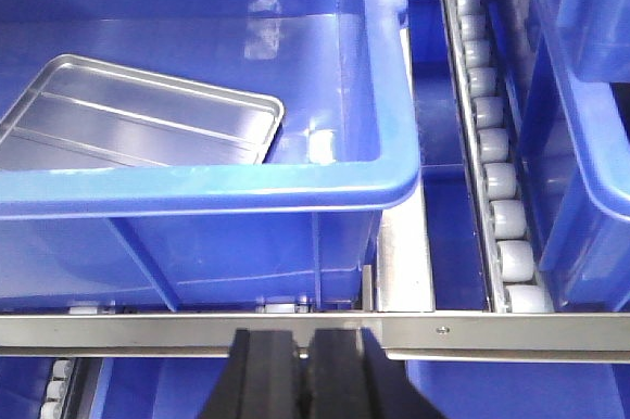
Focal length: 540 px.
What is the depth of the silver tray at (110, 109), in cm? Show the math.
Real size: about 25.3 cm
Endpoints: (6, 113), (282, 105)
Size in the image = sqrt((282 - 6)^2 + (113 - 105)^2) = 276 px
Distance from the camera = focal length * real size / size in the image = 540 * 25.3 / 276 = 49.5 cm
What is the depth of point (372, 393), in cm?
9.2
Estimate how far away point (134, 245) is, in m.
0.290
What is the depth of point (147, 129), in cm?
48.8
